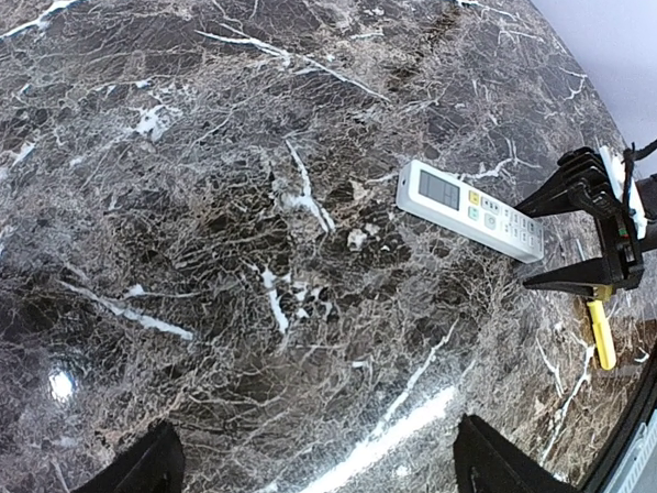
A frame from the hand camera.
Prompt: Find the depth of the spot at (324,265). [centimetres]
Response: Looks like 24.1 cm.

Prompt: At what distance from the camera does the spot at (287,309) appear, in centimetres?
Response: I'd say 22.4 cm.

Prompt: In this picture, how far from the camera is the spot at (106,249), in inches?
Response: 7.6 in, roughly.

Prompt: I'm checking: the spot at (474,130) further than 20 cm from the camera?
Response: Yes

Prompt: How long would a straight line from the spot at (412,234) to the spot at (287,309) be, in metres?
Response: My estimate is 0.109 m.

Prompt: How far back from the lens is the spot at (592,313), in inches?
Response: 13.0 in from the camera.

